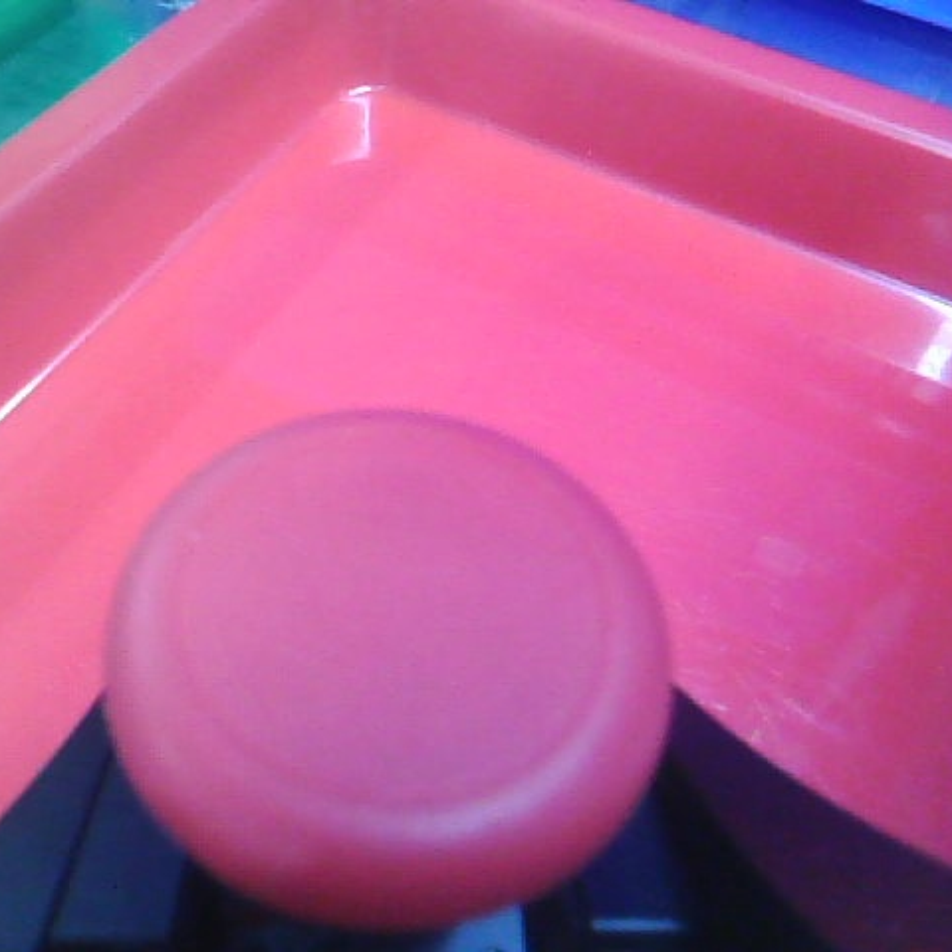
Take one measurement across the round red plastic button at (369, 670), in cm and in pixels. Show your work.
True size ≈ 4.1 cm
Opposite edges: (106, 670), (669, 670)
Size in pixels = 669 − 106 = 563 px
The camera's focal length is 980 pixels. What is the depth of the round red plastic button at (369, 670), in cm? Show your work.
Distance from the camera = focal length × true size / size in pixels = 980 × 4.1 / 563 = 7.1 cm
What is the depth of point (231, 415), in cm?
19.0
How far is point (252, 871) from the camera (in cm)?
6.3
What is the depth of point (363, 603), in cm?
7.2
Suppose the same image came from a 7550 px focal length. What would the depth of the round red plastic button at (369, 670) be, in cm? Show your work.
Distance from the camera = focal length × true size / size in pixels = 7550 × 4.1 / 563 = 55.0 cm
